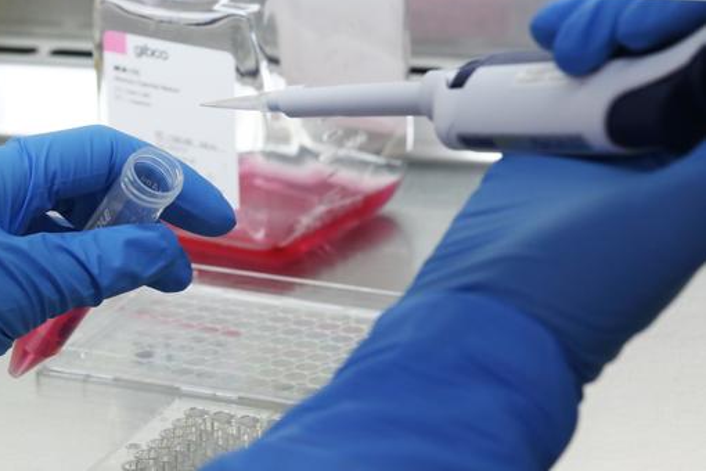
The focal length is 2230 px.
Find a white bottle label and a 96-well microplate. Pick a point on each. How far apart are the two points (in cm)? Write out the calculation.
White bottle label: pixel (173, 101), depth ≈ 82.1 cm
96-well microplate: pixel (216, 342), depth ≈ 82.5 cm
Gap across the image ≈ 9.0 cm
Depth gap = 82.5 − 82.1 = 0.4 cm
Straight-line distance = √(gap across the image² + depth gap²) = √(9.0² + 0.4²) = 9.0 cm
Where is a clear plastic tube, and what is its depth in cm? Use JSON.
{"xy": [115, 208], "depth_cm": 73.6}
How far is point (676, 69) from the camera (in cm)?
57.6
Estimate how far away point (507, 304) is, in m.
0.613
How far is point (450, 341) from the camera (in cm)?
61.4
